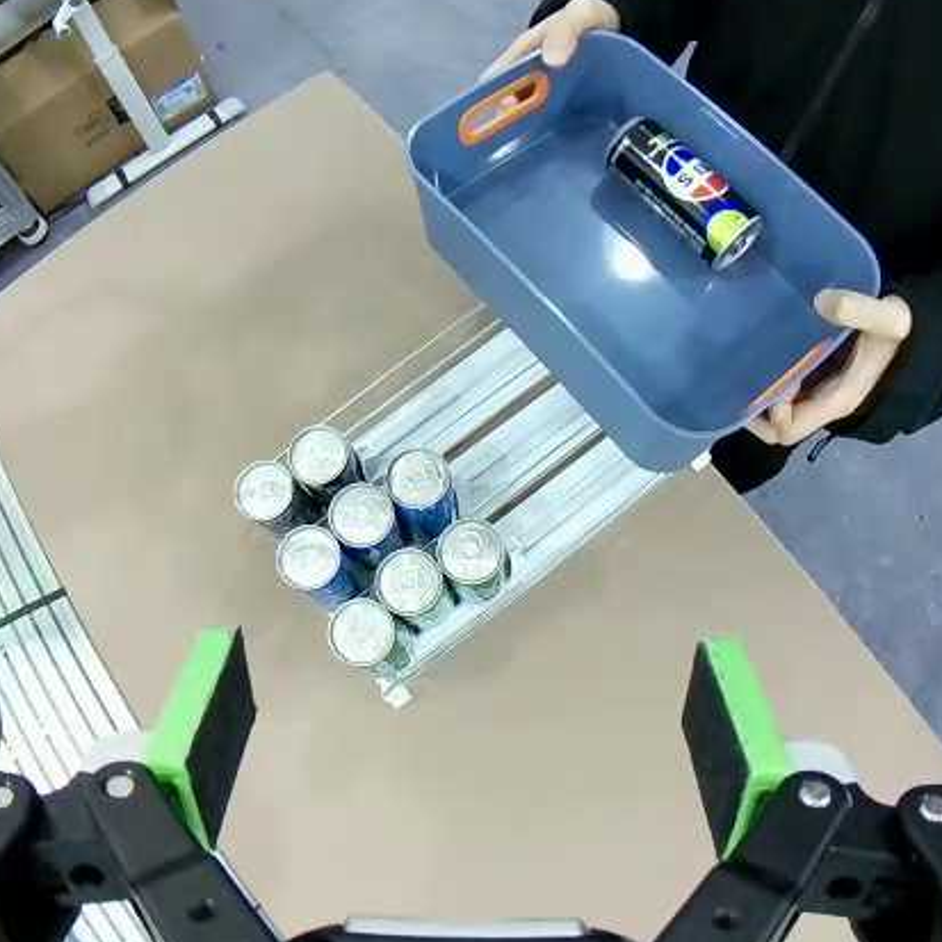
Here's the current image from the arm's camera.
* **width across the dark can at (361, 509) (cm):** 5.2
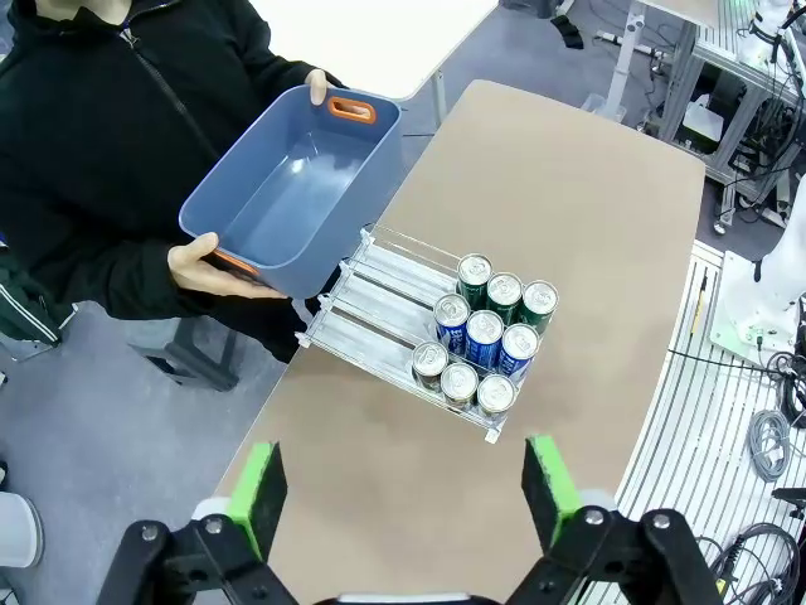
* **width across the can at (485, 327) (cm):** 4.5
